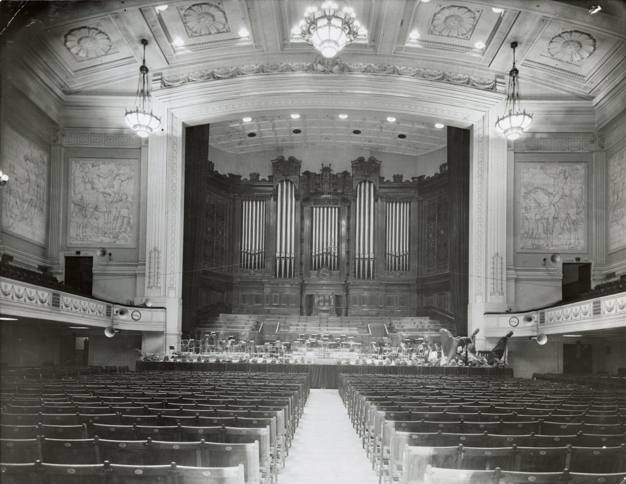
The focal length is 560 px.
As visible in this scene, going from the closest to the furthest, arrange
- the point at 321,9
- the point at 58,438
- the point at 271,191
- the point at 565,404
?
the point at 58,438 < the point at 565,404 < the point at 321,9 < the point at 271,191

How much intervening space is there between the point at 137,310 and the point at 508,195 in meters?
12.3

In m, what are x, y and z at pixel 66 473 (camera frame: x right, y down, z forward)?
(-1.28, 1.20, 2.91)

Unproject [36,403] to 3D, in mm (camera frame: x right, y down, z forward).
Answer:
(-2737, 1600, 5559)

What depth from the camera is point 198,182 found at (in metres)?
19.4

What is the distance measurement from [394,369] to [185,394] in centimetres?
852

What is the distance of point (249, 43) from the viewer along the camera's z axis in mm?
17344

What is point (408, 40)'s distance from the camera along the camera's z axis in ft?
55.8

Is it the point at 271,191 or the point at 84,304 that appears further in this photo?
the point at 271,191

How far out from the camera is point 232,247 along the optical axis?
78.0 ft

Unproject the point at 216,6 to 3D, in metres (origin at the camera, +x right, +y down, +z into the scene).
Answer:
(-2.68, -6.53, 15.51)

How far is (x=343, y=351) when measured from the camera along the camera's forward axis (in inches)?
696

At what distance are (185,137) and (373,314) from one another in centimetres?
1018

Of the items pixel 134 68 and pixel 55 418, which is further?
pixel 134 68

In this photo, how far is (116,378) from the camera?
32.3ft

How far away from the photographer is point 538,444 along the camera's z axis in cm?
424

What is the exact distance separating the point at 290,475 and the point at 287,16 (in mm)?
13761

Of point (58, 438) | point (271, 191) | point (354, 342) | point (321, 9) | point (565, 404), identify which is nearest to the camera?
point (58, 438)

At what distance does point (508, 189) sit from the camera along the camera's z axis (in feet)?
60.0

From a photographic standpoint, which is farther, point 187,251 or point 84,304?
point 187,251

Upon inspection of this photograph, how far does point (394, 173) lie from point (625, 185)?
10.7 metres

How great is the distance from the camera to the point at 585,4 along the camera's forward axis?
10.6 metres

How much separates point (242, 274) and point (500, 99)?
1214 cm
